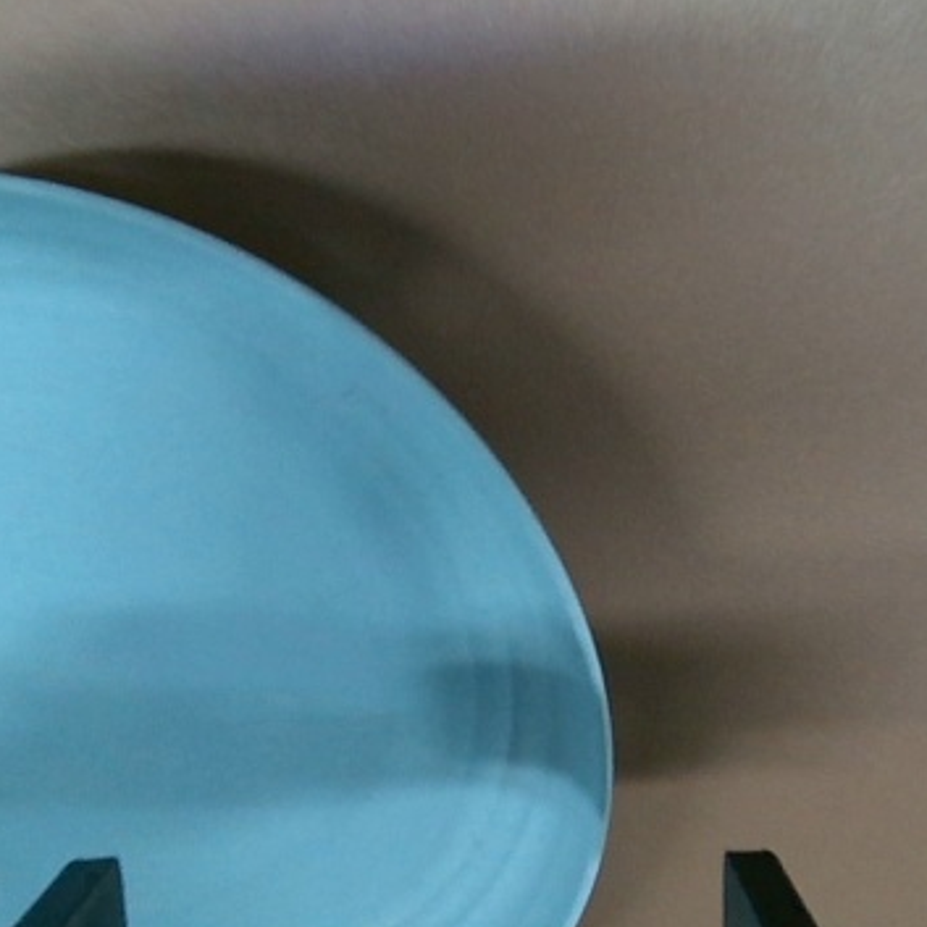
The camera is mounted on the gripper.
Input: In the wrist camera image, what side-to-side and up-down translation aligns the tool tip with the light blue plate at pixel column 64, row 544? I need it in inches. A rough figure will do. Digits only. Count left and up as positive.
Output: 3, 2
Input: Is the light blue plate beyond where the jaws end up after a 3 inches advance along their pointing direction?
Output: No
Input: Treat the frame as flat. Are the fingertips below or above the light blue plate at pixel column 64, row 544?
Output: Below
